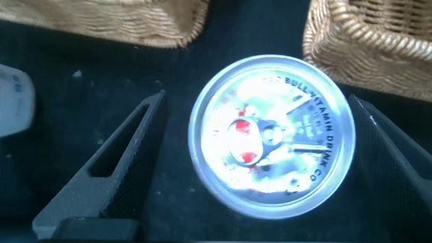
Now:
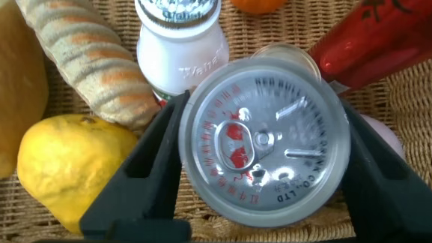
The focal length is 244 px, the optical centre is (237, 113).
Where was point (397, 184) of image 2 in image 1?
on the gripper
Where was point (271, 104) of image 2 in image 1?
moved
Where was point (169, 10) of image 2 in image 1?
out of view
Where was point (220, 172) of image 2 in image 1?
moved
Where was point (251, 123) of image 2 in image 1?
moved
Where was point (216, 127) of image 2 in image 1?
moved
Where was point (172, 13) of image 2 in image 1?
out of view
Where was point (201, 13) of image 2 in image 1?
out of view
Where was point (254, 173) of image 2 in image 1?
moved
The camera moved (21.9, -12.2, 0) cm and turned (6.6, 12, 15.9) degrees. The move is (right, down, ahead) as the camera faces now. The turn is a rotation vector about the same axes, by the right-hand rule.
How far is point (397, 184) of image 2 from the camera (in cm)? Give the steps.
Same point in image 1: it moves with the camera, so can't triangulate
Depth by eye ≈ 7.5 cm
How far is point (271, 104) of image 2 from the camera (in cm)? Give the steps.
Same point in image 1: it moved, so can't triangulate
Depth by eye ≈ 8.9 cm
